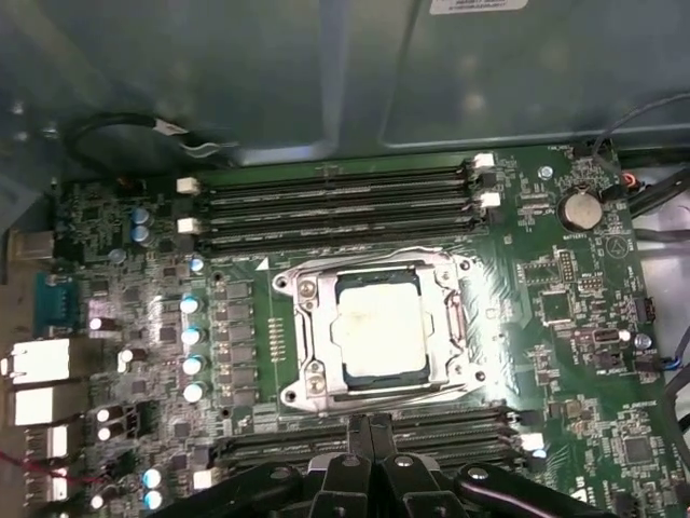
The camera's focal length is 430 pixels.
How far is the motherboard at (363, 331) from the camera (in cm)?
21.5
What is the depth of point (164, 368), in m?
0.210
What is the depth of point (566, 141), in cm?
23.7
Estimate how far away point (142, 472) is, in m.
0.202
